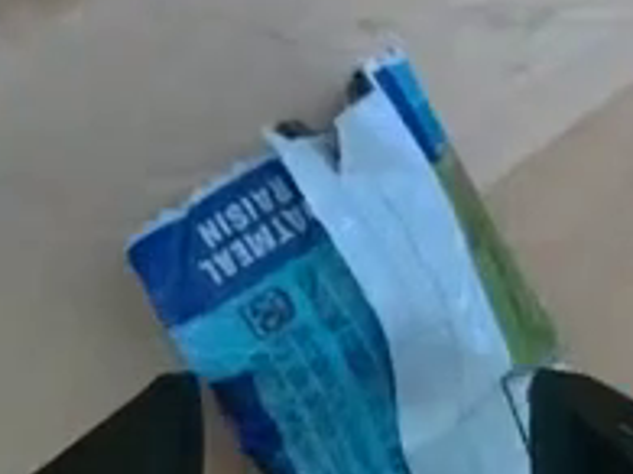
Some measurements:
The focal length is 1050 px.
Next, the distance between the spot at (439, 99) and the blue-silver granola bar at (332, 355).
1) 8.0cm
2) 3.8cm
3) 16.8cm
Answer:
2
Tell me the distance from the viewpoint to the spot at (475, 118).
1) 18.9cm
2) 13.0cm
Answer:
2
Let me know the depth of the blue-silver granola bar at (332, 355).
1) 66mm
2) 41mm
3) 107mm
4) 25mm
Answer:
3
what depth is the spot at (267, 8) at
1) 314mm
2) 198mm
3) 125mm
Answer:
3
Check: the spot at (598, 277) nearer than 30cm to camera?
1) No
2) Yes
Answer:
2
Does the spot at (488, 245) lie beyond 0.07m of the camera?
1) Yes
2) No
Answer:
1
